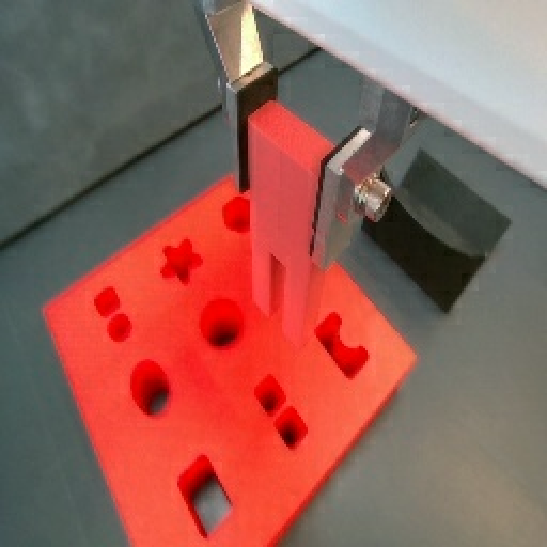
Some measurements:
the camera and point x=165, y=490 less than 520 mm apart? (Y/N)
Y

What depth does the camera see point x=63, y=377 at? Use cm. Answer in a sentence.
The z-distance from the camera to point x=63, y=377 is 31.6 cm.

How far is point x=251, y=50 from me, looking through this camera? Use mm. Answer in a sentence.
From the lens, point x=251, y=50 is about 124 mm away.

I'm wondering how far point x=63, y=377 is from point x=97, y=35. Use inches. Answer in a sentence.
As the crow flies, point x=97, y=35 to point x=63, y=377 is 12.1 in.

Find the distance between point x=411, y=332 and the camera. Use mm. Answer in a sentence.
From where the picture was taken, point x=411, y=332 is about 342 mm away.

